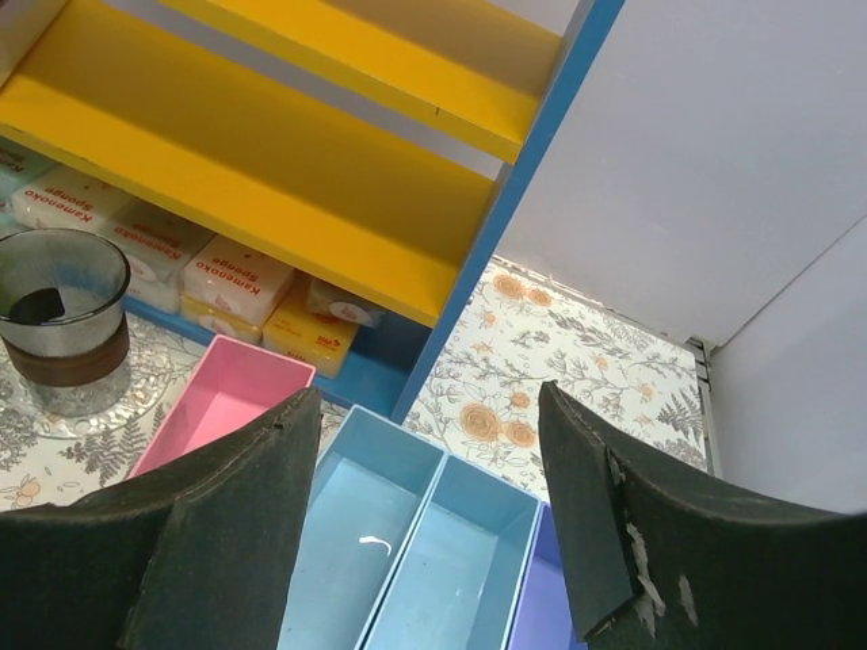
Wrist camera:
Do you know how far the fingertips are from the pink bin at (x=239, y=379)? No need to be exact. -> The fingertips are 29 cm from the pink bin at (x=239, y=379).
